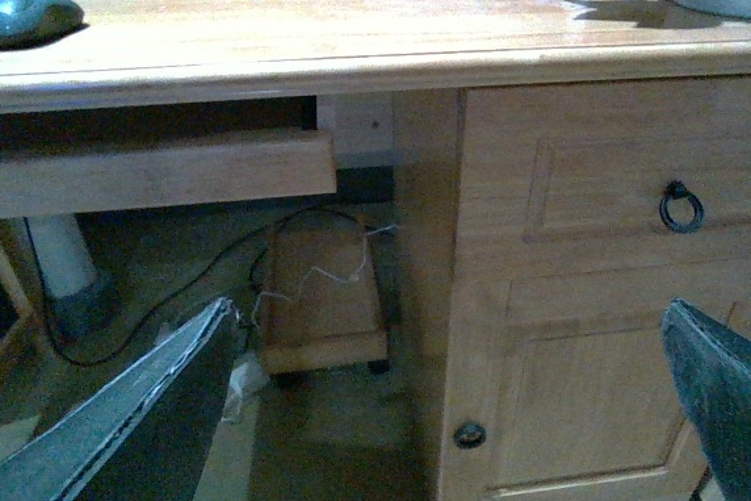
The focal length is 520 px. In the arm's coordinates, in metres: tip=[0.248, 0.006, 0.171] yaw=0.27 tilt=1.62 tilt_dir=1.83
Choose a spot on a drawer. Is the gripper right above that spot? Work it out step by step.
Drawer: at (638, 183)
Spot straight below the gripper: (442, 442)
Offset right in the image ≈ 0.197 m
Offset up in the image ≈ 0.337 m
Image right, in the arm's axes = (cos(yaw), sin(yaw)) = (cos(0.27), sin(0.27)) = (0.964, 0.267)
Image up, in the arm's axes = (-sin(yaw), cos(yaw)) = (-0.267, 0.964)
Move = offset right × image right + offset up × image up = 0.197 × (0.964, 0.267) + 0.337 × (-0.267, 0.964) = (0.100, 0.377) m
New position = tip + move = (0.248, 0.006) + (0.100, 0.377) = (0.348, 0.383) m
Distance to move = √(0.100² + 0.377²) = 0.390 m
Lined up (within 0.02 m)? 0.390 ≥ 0.02, so no
